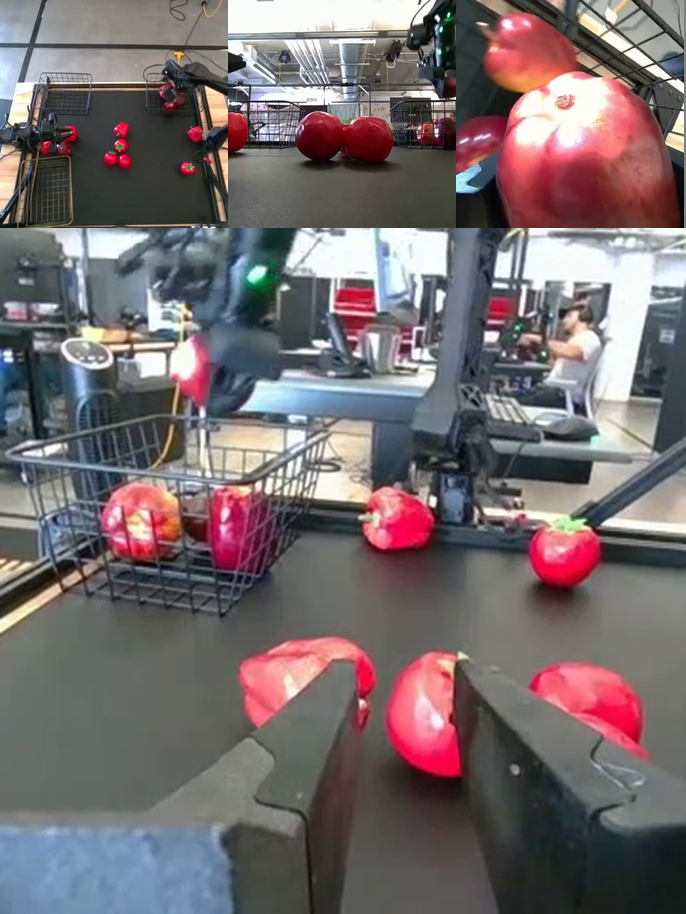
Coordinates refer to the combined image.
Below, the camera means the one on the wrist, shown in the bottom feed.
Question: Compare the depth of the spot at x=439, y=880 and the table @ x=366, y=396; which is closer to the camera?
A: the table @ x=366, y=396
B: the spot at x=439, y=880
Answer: B

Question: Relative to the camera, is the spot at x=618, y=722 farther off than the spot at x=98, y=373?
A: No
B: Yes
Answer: A

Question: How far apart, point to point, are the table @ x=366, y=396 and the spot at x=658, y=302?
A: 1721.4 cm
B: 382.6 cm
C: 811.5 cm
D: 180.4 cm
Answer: B

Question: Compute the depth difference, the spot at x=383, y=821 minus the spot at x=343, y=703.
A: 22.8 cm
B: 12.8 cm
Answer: A

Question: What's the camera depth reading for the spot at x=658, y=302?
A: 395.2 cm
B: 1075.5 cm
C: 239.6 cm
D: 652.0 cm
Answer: A

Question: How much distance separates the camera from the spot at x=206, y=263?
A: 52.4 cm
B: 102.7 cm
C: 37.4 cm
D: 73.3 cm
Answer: A

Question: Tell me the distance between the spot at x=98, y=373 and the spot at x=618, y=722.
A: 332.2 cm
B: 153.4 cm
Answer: B

